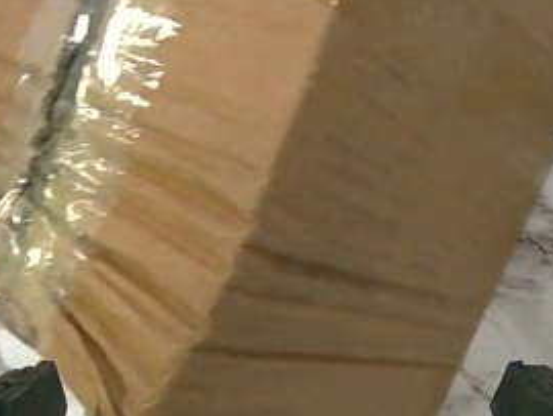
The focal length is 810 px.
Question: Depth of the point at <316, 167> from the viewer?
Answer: The depth is 20.7 cm.

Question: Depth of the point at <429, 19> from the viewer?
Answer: The depth is 22.7 cm.

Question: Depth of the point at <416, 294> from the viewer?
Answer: The depth is 28.8 cm.

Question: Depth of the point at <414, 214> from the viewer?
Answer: The depth is 26.2 cm.

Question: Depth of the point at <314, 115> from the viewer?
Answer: The depth is 19.9 cm.

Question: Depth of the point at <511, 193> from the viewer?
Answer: The depth is 33.0 cm.

